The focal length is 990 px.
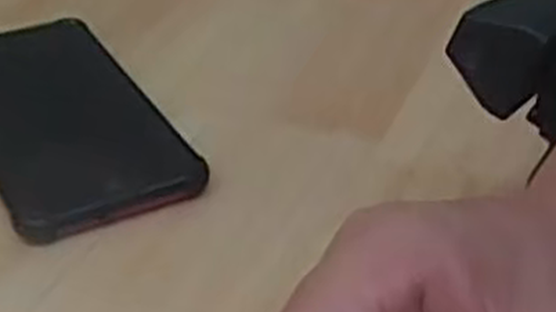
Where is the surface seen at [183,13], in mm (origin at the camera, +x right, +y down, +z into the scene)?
(-54, -82, 575)

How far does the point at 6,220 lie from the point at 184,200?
6.9 centimetres

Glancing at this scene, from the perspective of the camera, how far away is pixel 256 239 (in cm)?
38.7

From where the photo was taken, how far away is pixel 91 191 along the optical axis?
0.404 metres

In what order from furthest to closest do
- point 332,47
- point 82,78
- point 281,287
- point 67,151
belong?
point 332,47, point 82,78, point 67,151, point 281,287

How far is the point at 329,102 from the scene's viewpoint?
0.471m

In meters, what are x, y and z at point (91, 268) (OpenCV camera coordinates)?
(-0.069, 0.042, 0.374)

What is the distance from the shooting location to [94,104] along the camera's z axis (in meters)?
0.458

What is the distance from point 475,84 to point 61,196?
0.176 metres

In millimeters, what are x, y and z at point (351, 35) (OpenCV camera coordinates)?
(41, -67, 552)

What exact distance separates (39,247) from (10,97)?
3.86 inches

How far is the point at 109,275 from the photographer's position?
37.1cm

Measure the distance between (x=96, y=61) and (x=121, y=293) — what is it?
0.556ft

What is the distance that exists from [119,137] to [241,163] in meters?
0.054

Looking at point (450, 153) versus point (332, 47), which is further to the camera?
point (332, 47)

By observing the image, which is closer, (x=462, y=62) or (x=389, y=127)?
(x=462, y=62)

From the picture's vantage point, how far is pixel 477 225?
0.198 meters

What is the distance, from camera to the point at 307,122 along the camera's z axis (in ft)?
1.513

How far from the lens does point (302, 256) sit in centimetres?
37.8

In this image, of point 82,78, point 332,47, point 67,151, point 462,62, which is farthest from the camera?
point 332,47

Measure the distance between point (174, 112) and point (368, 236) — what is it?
0.919ft

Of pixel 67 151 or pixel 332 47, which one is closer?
pixel 67 151

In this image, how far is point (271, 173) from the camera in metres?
0.424
